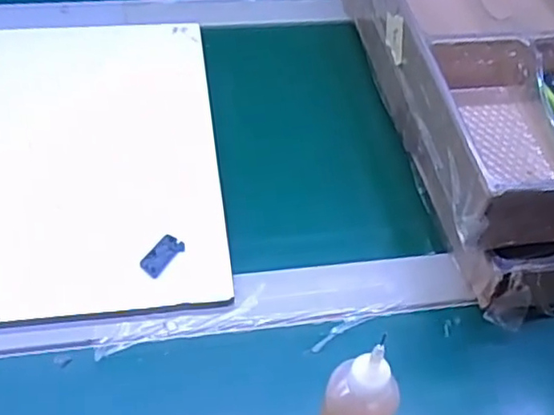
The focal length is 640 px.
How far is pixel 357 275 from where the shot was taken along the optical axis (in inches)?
18.02

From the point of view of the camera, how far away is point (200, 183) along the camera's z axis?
1.601ft

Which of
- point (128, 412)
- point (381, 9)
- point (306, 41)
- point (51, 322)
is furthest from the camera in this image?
point (306, 41)

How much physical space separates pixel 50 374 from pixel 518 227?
306 mm

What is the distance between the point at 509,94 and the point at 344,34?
0.206m

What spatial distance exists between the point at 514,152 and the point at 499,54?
78 mm

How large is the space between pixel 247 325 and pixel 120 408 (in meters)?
0.094

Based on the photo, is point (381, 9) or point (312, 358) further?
point (381, 9)

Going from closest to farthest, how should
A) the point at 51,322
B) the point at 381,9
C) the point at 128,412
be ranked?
the point at 128,412 < the point at 51,322 < the point at 381,9

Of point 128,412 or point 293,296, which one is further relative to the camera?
point 293,296

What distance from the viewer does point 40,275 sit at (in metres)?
0.431

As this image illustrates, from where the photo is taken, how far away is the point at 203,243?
450mm

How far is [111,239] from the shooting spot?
1.477ft

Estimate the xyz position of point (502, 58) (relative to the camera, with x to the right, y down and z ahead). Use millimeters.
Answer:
(172, -113, 488)

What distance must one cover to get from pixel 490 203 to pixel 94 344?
0.857 ft

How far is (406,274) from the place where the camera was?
17.99 inches

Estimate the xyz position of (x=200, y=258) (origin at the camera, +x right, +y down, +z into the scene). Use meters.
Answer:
(-0.053, 0.035, 0.443)

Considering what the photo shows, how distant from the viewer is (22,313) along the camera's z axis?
421 millimetres

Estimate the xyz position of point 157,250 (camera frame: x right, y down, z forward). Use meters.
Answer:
(-0.083, 0.030, 0.444)

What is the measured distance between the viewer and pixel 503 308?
1.378 feet

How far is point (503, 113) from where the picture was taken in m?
0.495

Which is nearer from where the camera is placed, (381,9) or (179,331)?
(179,331)

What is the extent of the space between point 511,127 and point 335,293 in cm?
18.6
